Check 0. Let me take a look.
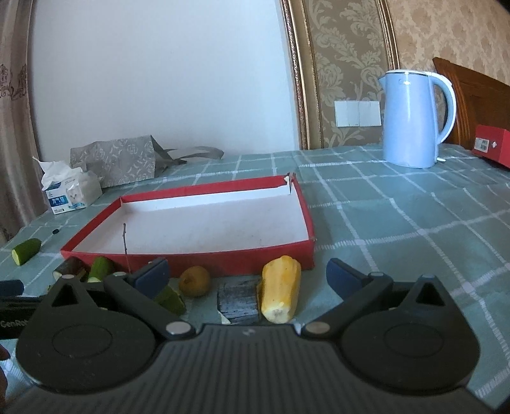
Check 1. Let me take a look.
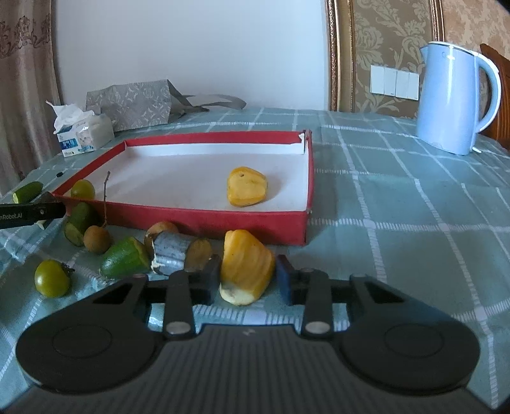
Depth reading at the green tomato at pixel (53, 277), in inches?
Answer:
around 5.3 inches
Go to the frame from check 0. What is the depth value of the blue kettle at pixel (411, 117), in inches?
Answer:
around 16.6 inches
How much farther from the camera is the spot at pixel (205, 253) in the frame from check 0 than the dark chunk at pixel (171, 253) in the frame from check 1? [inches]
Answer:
2.5 inches
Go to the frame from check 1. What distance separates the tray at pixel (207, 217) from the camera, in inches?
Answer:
around 7.2 inches
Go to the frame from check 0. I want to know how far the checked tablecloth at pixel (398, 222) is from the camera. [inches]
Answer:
around 10.5 inches
